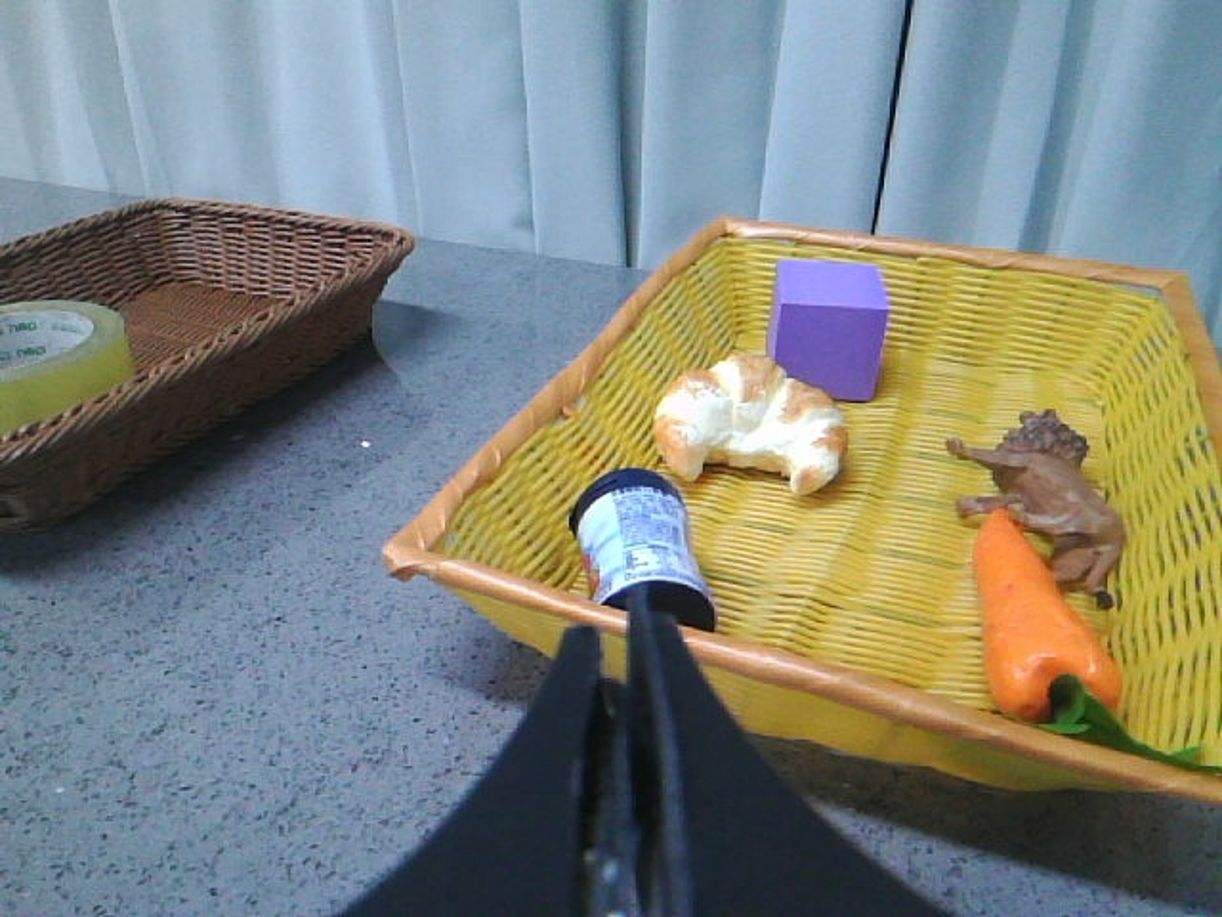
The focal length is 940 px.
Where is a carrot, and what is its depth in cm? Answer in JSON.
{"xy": [1037, 640], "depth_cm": 32.3}
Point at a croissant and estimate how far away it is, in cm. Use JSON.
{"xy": [739, 415], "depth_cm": 47.1}
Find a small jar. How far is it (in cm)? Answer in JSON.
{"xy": [631, 516], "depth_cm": 36.8}
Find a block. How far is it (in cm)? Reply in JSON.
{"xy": [829, 306], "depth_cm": 51.3}
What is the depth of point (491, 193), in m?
0.808
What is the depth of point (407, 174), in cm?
83.2
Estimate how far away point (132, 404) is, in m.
0.431
